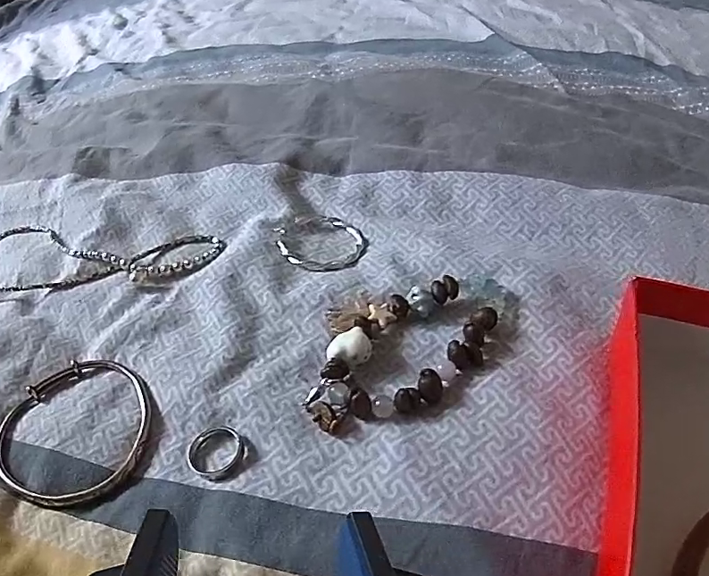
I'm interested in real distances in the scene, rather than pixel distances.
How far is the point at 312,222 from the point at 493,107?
0.164 m

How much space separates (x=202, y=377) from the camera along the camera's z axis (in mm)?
206

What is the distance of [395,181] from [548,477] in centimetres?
17.2

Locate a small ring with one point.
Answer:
(217, 451)

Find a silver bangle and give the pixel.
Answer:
(73, 432)

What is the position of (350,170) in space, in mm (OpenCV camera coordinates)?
(-1, -65, 298)

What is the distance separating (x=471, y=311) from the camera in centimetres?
21.5

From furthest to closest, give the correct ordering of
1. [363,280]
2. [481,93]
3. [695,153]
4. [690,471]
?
[481,93] > [695,153] > [363,280] > [690,471]

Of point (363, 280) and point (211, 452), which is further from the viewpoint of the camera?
point (363, 280)

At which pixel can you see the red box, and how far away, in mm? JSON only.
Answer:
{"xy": [617, 456], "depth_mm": 150}

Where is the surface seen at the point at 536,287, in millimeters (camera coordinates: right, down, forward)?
(75, -2, 219)

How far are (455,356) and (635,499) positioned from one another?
0.087m

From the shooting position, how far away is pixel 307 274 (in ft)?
0.791

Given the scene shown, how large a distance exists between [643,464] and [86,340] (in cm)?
23.2

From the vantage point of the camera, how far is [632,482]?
4.92 inches

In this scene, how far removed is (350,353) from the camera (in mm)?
198

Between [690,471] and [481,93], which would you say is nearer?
[690,471]

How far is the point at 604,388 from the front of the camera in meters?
0.184

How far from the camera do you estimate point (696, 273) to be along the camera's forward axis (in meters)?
0.219

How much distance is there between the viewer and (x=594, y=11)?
0.557 m
